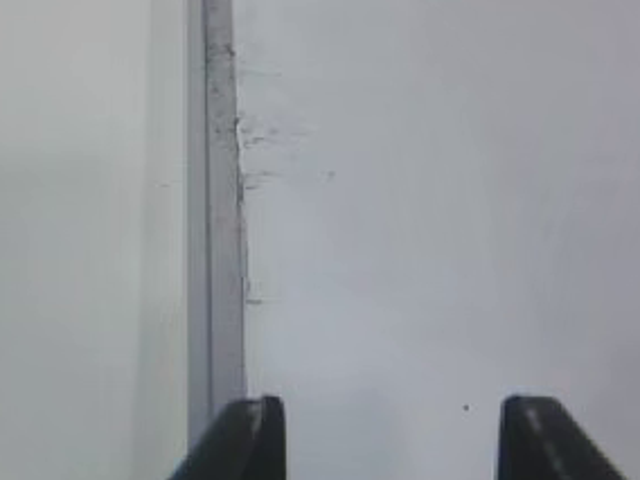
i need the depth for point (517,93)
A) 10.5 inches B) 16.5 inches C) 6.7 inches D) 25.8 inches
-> B
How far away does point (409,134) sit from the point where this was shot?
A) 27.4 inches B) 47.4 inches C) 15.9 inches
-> C
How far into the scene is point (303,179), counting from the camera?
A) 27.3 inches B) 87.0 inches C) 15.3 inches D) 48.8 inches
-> C
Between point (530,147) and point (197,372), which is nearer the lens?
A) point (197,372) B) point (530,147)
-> A
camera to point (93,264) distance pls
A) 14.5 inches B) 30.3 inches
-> A
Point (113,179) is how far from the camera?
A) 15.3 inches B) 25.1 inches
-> A
